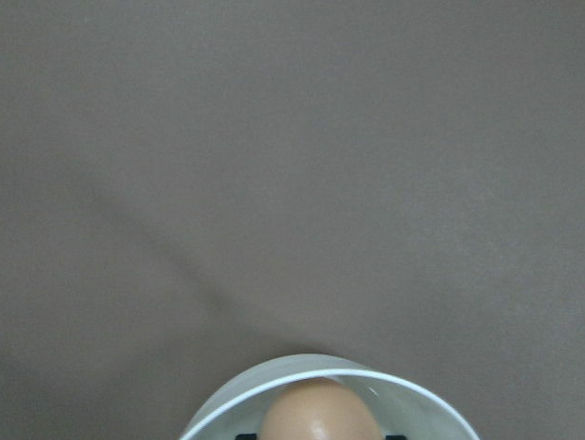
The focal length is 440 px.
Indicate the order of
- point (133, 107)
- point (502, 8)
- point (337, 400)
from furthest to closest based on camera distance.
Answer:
point (502, 8) > point (133, 107) > point (337, 400)

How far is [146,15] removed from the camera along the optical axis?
0.159 metres

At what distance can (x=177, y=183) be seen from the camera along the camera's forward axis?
165mm

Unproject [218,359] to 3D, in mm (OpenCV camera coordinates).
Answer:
(-29, 55, 171)

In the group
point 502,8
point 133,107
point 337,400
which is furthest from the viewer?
point 502,8

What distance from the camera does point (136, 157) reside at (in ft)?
0.530

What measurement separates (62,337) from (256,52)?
12.9 cm

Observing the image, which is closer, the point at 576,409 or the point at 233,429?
the point at 233,429

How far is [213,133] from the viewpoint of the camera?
0.545ft

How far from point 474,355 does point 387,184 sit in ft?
0.278

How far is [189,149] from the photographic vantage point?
0.540ft

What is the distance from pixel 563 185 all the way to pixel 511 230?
0.032 meters

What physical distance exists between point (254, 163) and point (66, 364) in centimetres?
10.3

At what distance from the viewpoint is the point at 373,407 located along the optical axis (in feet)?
0.581

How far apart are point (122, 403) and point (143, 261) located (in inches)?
2.16

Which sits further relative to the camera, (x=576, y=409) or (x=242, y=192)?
(x=576, y=409)

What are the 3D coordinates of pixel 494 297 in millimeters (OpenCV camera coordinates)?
(88, 34, 190)

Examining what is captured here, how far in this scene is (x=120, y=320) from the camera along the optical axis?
0.164m

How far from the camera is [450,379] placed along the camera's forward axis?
0.189 m

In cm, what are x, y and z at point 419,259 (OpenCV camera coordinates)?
(5.3, 1.7, 18.3)

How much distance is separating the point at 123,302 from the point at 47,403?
4.7 cm

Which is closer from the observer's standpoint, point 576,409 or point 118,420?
point 118,420

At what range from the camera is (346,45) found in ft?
0.568
